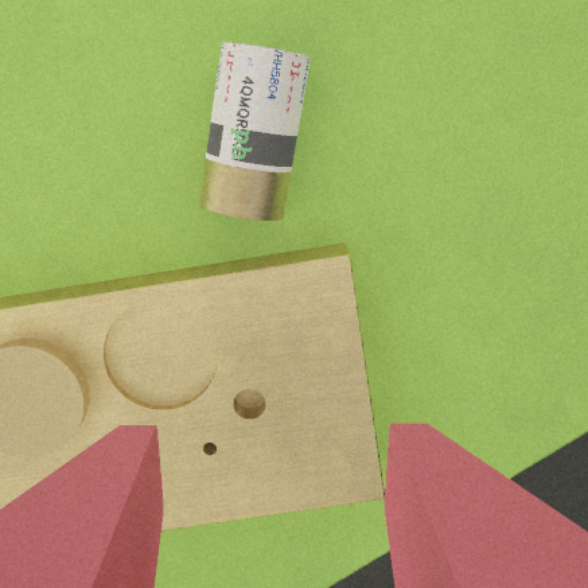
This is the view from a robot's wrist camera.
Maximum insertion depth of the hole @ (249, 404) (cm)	1
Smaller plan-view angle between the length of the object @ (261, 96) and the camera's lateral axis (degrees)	80
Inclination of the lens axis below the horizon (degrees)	75
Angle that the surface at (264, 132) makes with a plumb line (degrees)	75
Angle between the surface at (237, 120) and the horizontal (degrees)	22
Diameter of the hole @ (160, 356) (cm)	5
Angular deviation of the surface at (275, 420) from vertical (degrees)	90
